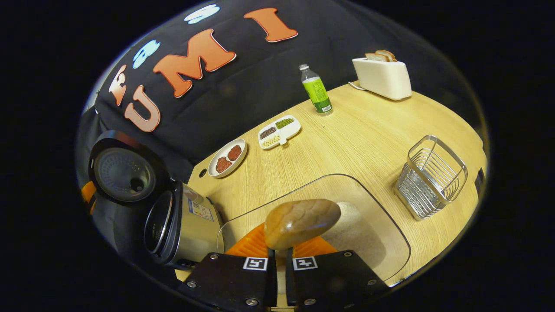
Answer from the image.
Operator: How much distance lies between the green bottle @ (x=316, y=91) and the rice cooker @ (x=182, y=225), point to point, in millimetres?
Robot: 508 mm
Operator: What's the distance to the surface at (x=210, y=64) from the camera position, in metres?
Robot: 0.431 m
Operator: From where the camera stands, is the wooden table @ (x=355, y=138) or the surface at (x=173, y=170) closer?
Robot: the wooden table @ (x=355, y=138)
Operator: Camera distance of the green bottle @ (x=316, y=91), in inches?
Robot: 14.7 in
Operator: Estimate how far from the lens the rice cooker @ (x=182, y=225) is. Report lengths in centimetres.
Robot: 17.3 cm
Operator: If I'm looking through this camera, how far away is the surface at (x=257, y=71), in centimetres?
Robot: 51.2 cm
